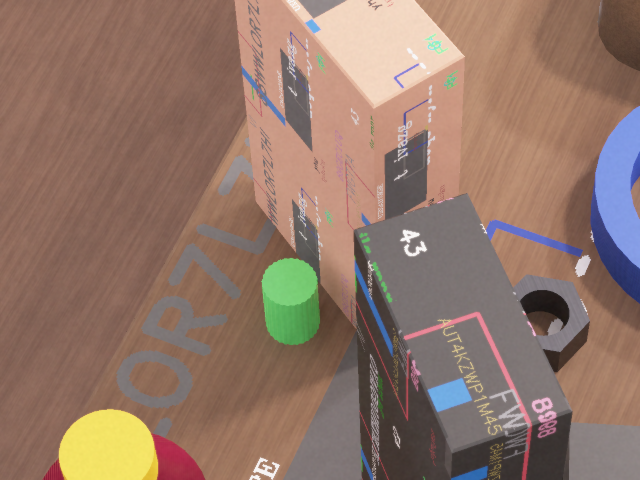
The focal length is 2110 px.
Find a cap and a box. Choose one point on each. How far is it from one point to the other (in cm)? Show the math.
Cap: at (291, 301), depth ≈ 81.6 cm
Box: at (449, 356), depth ≈ 63.2 cm
Offset across the image ≈ 5.1 cm
Depth offset = 81.6 − 63.2 = 18.4 cm
Straight-line distance = √(offset across the image² + depth offset²) = √(5.1² + 18.4²) = 19.1 cm
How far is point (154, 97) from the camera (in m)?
1.79
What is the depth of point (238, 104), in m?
1.79
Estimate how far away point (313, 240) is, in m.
0.83
